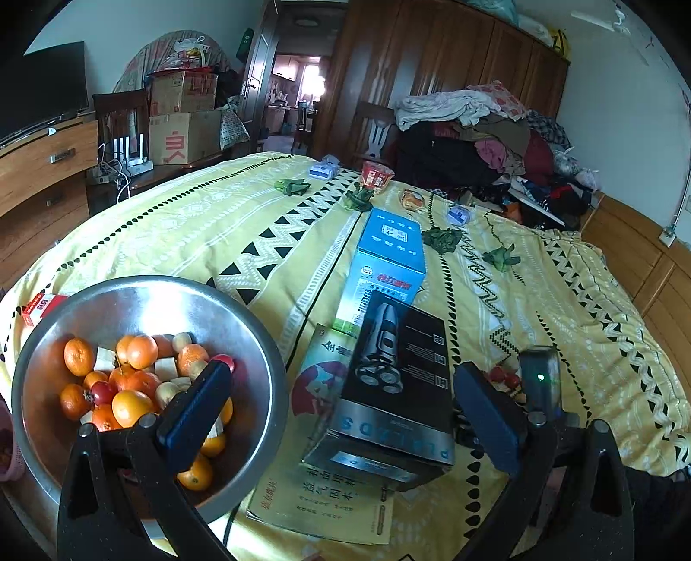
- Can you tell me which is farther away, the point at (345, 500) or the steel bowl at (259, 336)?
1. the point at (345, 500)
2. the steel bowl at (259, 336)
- 2
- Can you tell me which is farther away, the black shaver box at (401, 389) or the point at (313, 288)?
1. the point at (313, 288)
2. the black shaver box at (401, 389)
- 1
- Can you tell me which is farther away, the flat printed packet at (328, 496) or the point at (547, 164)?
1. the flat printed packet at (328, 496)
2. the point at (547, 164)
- 2
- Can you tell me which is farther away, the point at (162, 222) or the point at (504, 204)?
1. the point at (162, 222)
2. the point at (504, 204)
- 2
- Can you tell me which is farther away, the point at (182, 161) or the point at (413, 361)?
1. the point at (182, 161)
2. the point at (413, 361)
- 1
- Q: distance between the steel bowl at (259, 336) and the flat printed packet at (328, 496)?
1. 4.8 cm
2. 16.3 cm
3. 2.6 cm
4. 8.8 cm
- 2
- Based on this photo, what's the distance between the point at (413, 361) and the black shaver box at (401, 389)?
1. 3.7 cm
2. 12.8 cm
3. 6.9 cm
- 1
